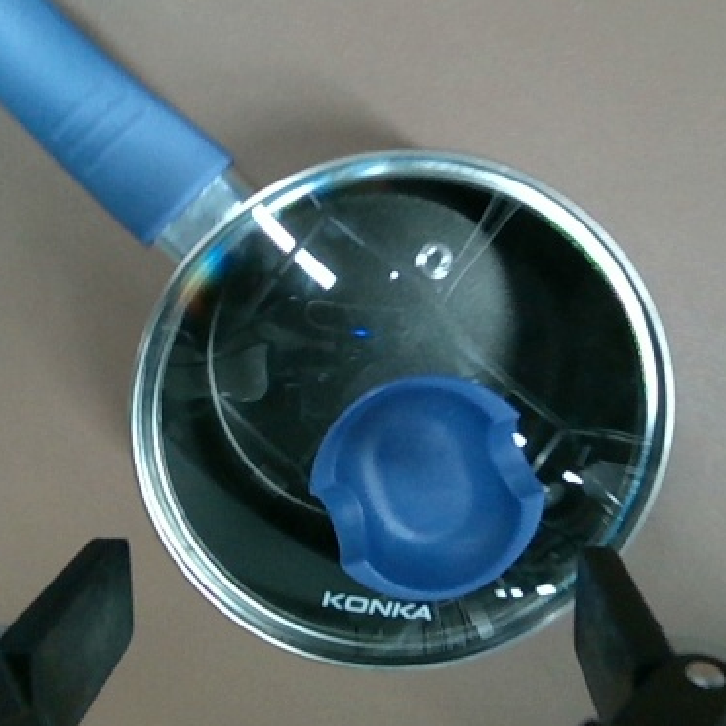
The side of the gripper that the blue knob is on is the right.
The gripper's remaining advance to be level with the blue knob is 0.033 m.
